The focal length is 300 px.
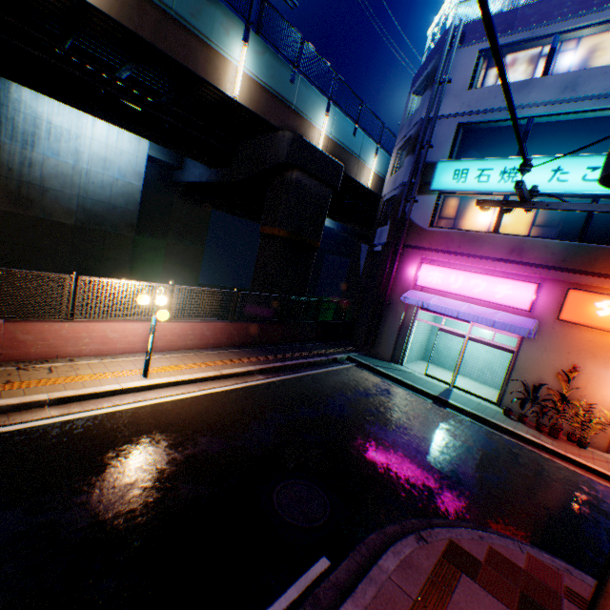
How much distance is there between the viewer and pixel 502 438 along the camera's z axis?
10008mm

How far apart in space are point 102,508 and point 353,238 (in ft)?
116

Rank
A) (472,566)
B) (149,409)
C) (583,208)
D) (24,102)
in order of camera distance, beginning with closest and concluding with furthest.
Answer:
(583,208) < (472,566) < (149,409) < (24,102)

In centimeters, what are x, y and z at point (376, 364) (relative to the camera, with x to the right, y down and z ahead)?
(334, 280, 1434)

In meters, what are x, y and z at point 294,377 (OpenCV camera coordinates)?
(-0.39, 2.62, 10.97)

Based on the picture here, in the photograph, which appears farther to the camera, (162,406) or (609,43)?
(609,43)

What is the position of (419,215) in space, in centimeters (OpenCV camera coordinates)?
(546, -424, 1450)

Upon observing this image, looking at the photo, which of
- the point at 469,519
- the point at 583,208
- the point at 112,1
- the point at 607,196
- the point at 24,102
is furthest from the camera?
the point at 24,102

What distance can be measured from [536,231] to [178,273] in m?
22.0

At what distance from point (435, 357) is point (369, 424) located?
32.0 feet

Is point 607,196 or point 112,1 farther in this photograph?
point 607,196

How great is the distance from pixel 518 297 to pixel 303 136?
1183 centimetres

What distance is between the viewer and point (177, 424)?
6.77m

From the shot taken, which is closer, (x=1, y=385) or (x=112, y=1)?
(x=1, y=385)

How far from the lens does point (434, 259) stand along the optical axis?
14.5 metres

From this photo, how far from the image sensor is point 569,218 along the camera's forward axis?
37.5 feet

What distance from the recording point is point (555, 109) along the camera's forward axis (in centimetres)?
1134

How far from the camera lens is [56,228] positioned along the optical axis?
51.9 feet

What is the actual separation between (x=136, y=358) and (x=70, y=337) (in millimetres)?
1738

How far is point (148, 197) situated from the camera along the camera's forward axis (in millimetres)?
20516

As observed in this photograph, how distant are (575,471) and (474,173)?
1122 cm

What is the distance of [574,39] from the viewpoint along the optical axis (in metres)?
11.6

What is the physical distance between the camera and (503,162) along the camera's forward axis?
12.3 meters
